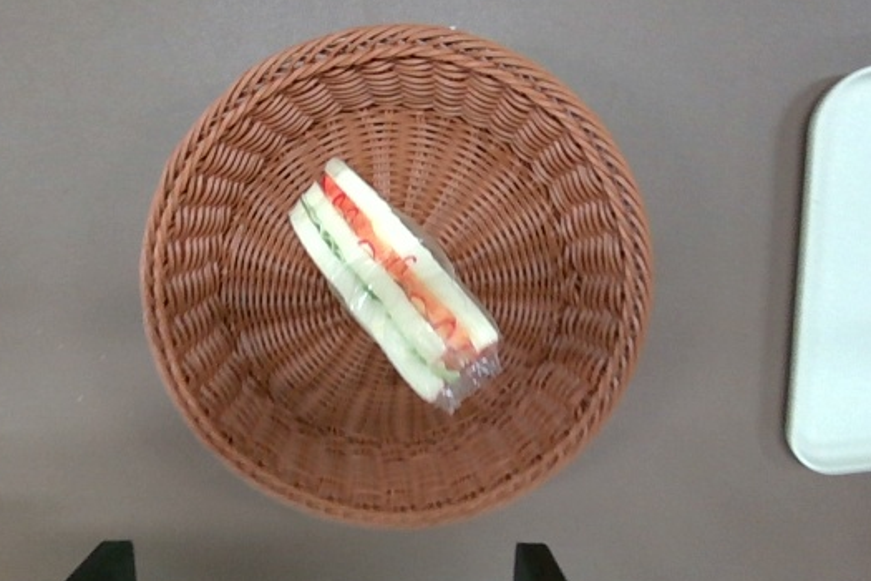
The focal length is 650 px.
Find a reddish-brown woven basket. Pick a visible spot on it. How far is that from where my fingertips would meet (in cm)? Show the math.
Where the fingertips would meet: pixel (330, 552), depth ≈ 16.3 cm
Reddish-brown woven basket: pixel (467, 136), depth ≈ 38.3 cm
Ahead = object depth - fingertip depth = 38.3 - 16.3 = 22.0 cm
Right of the fingertips ≈ 6.5 cm
Down from the fingertips ≈ -17.7 cm
Straight-line distance = sqrt(ahead^2 + right^2 + down^2) = sqrt(22.0^2 + 6.5^2 + (-17.7)^2) = 29.0 cm
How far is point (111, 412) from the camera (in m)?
0.450
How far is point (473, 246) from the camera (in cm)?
39.7
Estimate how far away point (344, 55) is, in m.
0.328
